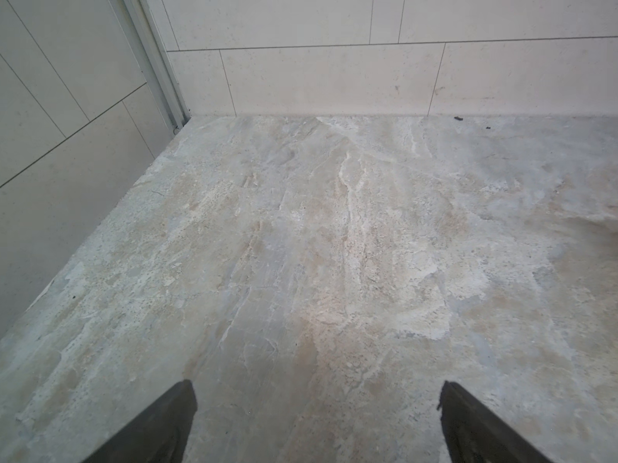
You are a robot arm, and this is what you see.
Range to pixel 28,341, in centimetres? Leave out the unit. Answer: 18.9
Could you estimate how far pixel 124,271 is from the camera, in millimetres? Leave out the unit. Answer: 224
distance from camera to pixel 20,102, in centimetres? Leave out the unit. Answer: 25.3
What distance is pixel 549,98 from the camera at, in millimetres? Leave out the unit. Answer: 350
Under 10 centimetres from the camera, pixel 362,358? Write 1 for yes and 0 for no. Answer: 0
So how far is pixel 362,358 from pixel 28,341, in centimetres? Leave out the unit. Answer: 23.4
